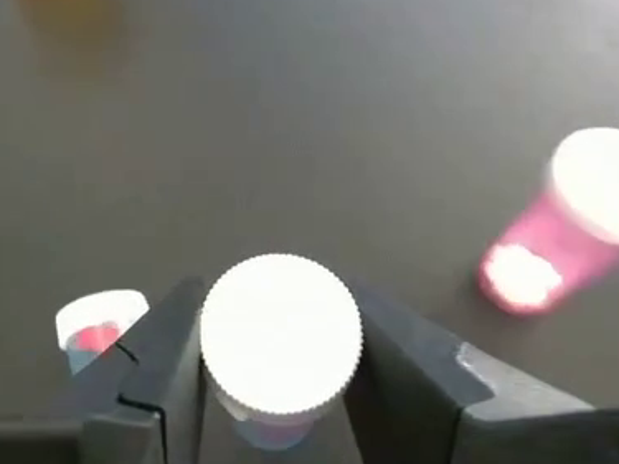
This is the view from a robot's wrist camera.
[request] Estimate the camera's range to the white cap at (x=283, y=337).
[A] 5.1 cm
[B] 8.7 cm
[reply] [B]
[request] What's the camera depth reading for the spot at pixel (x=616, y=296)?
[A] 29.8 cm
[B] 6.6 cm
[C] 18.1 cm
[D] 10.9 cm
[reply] [C]
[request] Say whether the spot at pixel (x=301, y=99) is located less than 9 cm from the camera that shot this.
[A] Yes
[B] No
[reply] [B]
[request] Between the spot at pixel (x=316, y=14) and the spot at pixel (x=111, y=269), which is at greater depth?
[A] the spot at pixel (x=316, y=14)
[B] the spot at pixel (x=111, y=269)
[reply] [A]
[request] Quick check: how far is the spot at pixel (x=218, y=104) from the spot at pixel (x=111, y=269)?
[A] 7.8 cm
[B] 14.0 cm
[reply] [A]
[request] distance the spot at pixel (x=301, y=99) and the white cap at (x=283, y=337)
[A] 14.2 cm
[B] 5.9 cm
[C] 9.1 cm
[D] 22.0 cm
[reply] [A]
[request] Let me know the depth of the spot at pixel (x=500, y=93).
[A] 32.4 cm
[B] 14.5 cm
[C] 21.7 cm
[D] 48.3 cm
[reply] [C]
